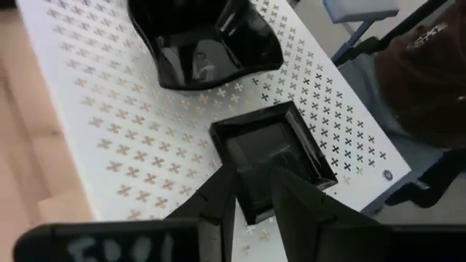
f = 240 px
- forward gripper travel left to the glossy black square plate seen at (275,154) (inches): 1.8
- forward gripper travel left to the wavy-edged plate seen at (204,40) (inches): 4.4
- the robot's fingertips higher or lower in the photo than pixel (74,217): higher
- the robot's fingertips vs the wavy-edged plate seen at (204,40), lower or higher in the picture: lower
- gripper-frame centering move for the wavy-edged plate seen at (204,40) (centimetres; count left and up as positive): 3.6, 6.1
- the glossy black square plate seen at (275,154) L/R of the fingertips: right
